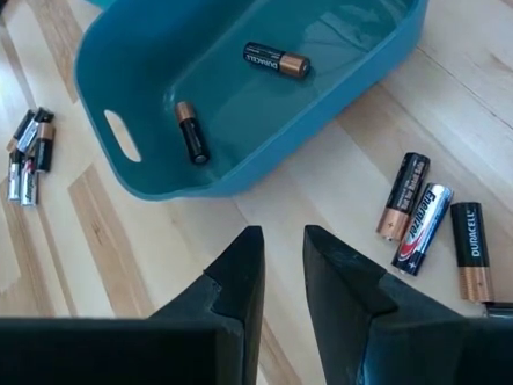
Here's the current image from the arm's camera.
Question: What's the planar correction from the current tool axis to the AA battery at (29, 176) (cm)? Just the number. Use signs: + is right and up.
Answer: -22.3, -7.1

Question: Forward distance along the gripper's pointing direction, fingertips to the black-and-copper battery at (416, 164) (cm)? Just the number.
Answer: 10.0

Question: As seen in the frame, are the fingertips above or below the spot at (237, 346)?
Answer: above

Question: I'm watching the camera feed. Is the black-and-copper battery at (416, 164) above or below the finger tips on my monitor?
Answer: above

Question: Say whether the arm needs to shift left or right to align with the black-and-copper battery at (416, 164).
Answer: right

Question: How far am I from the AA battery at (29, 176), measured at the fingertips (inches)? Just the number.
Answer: 13.4

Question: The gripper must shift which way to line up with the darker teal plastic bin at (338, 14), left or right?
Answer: right

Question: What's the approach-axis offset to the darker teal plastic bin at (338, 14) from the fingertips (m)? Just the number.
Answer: 0.182

